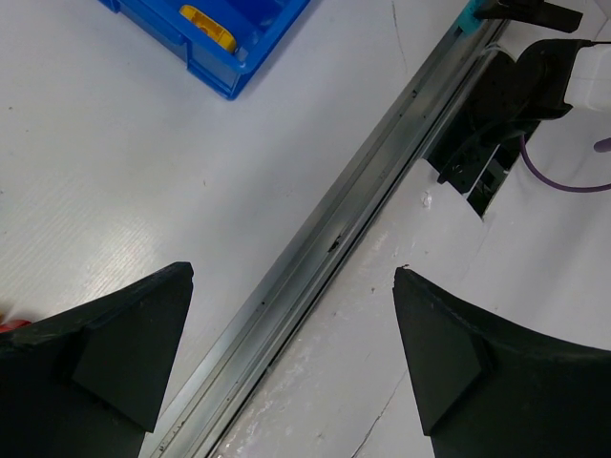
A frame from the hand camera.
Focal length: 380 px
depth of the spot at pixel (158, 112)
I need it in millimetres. roughly 371 millimetres
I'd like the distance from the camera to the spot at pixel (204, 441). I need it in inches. roughly 15.4 inches
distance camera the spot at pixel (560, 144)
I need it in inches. roughly 21.7 inches
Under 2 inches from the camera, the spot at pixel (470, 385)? no
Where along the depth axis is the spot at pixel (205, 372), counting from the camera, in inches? roughly 15.3 inches
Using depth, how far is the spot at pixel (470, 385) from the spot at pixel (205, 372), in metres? roughly 0.357 metres
